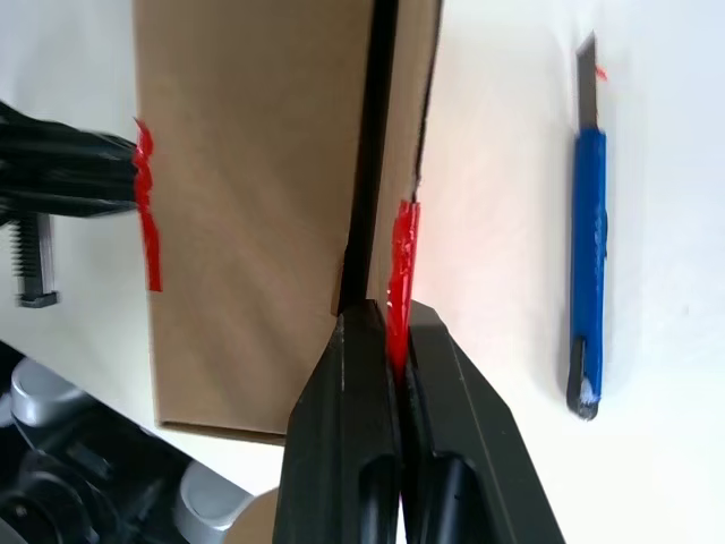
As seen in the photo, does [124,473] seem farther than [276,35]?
Yes

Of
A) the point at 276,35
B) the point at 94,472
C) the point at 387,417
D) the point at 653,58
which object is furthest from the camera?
the point at 94,472

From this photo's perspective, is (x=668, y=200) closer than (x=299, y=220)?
No

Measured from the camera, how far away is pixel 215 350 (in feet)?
0.350

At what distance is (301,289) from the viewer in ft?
0.346

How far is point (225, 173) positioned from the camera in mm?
102

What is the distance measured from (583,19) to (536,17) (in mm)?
18

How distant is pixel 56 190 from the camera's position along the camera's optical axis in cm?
15.5

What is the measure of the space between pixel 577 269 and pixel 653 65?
0.082 meters

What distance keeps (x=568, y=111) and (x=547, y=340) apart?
0.095 meters

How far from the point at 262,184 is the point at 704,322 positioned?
7.00 inches

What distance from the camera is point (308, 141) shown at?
10.2 cm

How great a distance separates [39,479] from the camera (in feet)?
1.160

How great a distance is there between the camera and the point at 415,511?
0.062 metres

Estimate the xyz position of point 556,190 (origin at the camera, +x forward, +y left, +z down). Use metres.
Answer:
(0.184, -0.083, -0.033)

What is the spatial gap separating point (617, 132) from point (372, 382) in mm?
164

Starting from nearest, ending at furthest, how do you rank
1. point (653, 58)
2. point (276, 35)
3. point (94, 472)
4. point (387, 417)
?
point (387, 417) < point (276, 35) < point (653, 58) < point (94, 472)

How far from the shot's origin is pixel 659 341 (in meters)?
0.179

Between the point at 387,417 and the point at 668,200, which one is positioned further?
the point at 668,200

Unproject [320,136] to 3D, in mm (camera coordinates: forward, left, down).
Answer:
(102, 8, -31)

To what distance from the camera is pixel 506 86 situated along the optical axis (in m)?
0.184

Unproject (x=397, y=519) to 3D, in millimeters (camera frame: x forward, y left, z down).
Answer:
(61, -6, 34)
